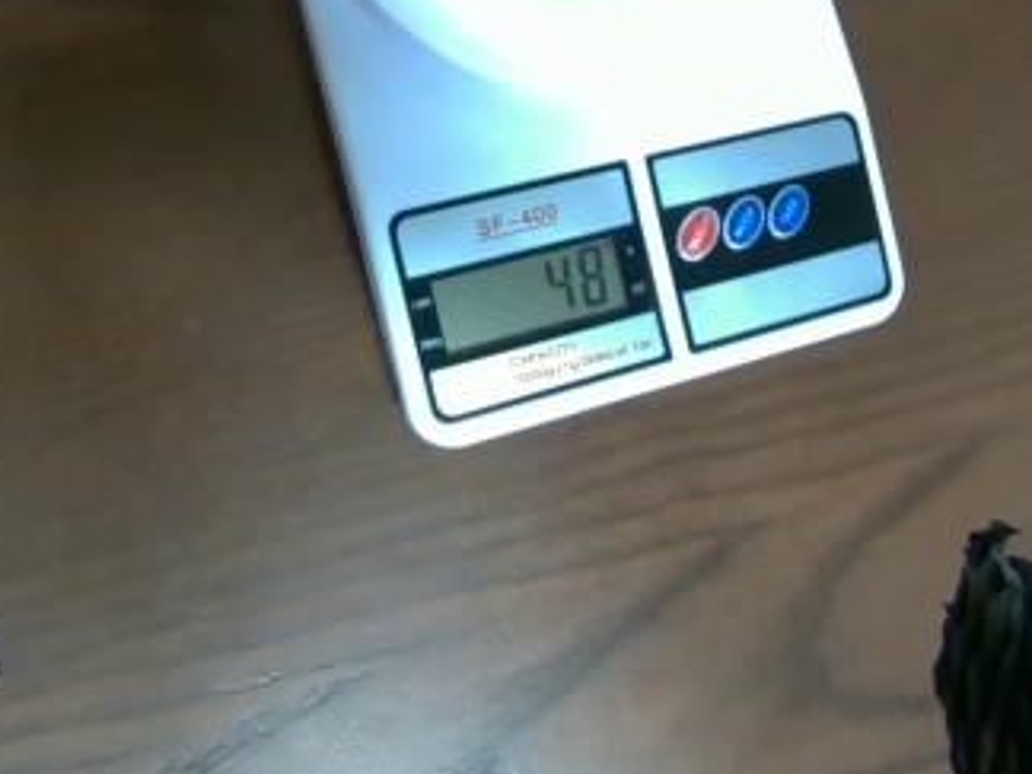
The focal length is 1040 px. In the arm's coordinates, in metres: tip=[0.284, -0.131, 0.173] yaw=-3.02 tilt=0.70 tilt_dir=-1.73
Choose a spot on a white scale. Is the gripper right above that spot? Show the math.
White scale: pixel (613, 164)
Going straight down, the gripper lands at: (302, 525)
Offset right in the image ≈ 0.077 m
Offset up in the image ≈ 0.095 m
Image right, in the arm's axes = (cos(yaw), sin(yaw)) = (cos(-3.02), sin(-3.02)) = (-0.993, -0.121)
Image up, in the arm's axes = (-sin(yaw), cos(yaw)) = (0.121, -0.993)
Move = offset right · image right + offset up · image up = 0.077 · (-0.993, -0.121) + 0.095 · (0.121, -0.993) = (-0.065, -0.104) m
Target = tip + move = (0.284, -0.131) + (-0.065, -0.104) = (0.219, -0.235) m
Length of the move = √((-0.065)² + (-0.104)²) = 0.123 m
Lined up (within 0.02 m)? 0.123 ≥ 0.02, so no
